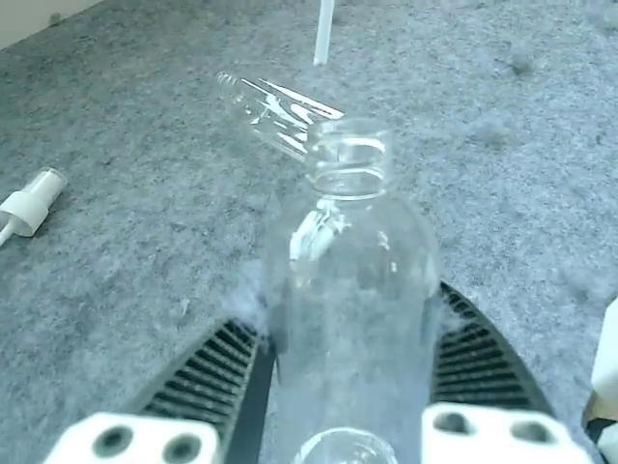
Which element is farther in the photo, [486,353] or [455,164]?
[455,164]

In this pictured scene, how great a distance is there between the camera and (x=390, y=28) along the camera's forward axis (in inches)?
14.49

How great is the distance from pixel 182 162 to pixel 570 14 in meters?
0.34

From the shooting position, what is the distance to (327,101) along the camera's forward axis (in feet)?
1.03

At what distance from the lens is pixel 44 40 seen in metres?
0.39

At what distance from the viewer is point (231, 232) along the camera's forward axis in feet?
0.82

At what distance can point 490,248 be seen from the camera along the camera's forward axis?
0.758 feet

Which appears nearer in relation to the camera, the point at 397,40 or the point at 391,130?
the point at 391,130

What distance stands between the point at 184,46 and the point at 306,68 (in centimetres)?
11.2

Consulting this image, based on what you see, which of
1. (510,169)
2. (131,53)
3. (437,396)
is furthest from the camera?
(131,53)

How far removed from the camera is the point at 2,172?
0.29 metres

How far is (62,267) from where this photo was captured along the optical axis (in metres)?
0.24

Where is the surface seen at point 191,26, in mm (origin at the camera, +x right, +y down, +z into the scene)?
(-105, -184, 392)

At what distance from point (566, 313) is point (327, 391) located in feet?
0.50

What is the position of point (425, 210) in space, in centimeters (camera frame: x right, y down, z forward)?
(6.7, -1.3, 25.0)

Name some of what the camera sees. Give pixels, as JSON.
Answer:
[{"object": "uncapped clear bottle", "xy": [348, 271]}]

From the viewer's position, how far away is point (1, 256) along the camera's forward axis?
251 millimetres

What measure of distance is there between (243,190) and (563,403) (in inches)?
7.70
